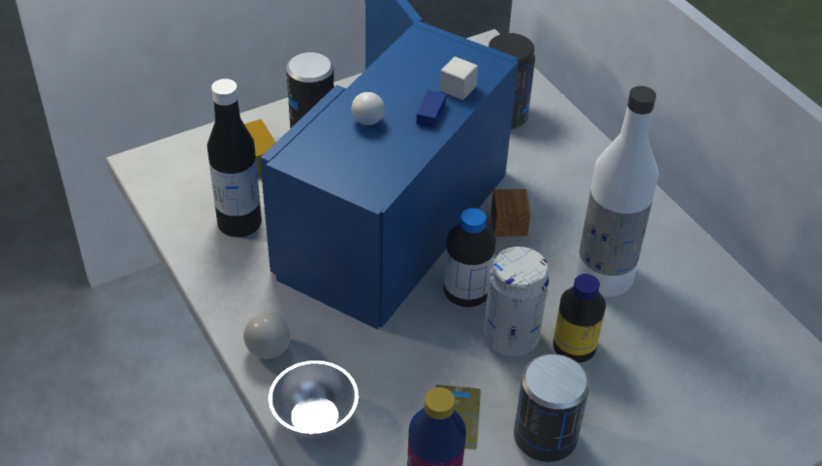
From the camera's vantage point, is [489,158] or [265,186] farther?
[489,158]

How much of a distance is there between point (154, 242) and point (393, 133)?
1.230ft

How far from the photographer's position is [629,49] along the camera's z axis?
1.651 metres

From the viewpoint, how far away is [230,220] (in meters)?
1.525

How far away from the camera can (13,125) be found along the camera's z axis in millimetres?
2626

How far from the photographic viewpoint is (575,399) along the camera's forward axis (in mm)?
1237

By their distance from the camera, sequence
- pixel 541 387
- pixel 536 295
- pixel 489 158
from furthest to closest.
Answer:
1. pixel 489 158
2. pixel 536 295
3. pixel 541 387

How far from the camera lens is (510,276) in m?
1.332

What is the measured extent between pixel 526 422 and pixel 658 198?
48.3 centimetres

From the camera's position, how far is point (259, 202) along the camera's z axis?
153.6 centimetres

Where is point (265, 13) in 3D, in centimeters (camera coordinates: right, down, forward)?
(-26.2, -39.4, 207.4)

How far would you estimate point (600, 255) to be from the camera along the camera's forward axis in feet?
4.727

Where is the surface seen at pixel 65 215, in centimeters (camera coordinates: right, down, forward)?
(-72.7, -3.8, 243.0)

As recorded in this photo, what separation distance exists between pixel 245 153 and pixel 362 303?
0.239m

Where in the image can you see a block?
[458, 78]

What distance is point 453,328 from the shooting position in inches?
56.87

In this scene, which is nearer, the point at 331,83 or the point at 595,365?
the point at 595,365

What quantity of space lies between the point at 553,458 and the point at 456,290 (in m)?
0.259
